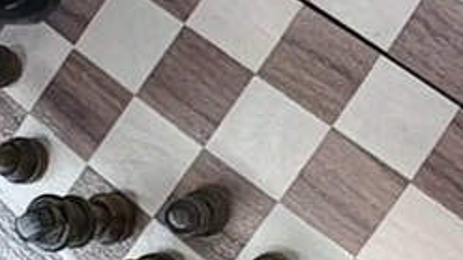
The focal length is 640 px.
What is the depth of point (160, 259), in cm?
20.2
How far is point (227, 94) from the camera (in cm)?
21.3
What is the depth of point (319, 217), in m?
0.197
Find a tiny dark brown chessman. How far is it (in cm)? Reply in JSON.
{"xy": [57, 223], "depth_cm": 16.5}
